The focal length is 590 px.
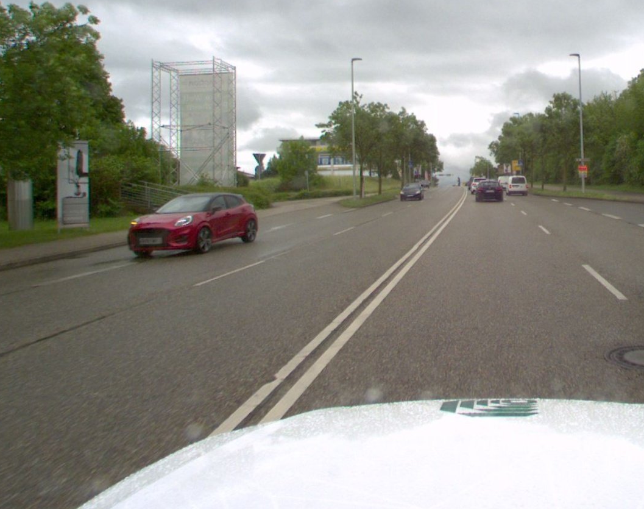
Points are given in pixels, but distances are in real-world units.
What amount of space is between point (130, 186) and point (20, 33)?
17.2 metres

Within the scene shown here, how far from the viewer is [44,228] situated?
2596 cm

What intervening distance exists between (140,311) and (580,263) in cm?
675

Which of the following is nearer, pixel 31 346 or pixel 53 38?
pixel 31 346

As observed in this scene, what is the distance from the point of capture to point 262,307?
26.0 feet

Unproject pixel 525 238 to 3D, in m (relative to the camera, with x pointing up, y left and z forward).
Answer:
(0.32, -5.06, 14.01)

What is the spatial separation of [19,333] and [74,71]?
11969 millimetres

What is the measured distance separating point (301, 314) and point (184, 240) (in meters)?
9.12

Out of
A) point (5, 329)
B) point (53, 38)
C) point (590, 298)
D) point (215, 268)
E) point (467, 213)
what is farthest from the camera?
point (467, 213)

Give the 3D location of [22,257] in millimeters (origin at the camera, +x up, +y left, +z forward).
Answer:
(73, 6921, 17089)

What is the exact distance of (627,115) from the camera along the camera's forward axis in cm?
4037

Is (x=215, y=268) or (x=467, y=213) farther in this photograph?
(x=467, y=213)

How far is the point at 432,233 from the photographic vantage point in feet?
53.1

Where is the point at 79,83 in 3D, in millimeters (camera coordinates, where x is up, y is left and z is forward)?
(4648, 6204, 17786)

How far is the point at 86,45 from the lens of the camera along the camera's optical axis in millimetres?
18426

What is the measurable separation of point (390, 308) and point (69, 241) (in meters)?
16.0

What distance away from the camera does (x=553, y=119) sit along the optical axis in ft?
136

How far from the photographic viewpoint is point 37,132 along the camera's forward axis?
22.0 meters

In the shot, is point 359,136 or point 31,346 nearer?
point 31,346

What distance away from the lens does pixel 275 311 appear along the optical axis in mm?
7640

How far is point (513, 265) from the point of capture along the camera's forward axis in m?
9.95

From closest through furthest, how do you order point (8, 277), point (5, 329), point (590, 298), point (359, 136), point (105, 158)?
point (590, 298), point (5, 329), point (8, 277), point (105, 158), point (359, 136)

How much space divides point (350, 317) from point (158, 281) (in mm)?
5609
